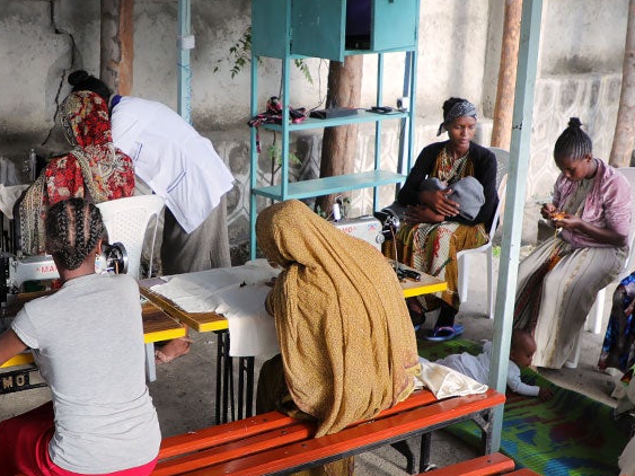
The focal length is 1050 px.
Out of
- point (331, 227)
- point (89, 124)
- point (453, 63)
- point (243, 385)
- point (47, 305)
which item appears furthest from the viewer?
point (453, 63)

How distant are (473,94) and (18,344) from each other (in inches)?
258

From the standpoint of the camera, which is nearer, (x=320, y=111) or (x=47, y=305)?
(x=47, y=305)

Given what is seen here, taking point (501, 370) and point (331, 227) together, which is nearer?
point (331, 227)

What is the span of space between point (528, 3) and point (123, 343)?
202cm

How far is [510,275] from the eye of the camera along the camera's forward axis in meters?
4.28

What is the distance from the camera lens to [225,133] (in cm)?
759

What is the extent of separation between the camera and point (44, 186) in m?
5.18

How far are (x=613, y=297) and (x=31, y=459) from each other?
361 cm

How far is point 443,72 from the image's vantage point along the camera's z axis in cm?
886

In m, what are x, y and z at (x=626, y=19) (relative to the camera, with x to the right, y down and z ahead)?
(2.94, -2.08, 10.18)

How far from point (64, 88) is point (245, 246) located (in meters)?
1.77

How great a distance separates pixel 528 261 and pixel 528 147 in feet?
5.20

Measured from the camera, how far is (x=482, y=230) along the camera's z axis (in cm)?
595

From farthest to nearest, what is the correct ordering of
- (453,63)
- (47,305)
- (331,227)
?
(453,63) > (331,227) > (47,305)

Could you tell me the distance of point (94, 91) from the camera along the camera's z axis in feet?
18.3

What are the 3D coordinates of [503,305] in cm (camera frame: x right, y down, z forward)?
(76, 28, 432)

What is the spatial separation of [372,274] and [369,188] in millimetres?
4746

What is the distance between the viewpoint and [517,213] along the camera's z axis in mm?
4166

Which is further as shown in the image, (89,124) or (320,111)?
(320,111)

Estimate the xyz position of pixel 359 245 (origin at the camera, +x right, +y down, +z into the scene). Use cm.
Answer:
(15, 3, 373)

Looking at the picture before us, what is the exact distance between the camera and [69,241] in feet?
10.1

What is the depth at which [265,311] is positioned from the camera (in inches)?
158
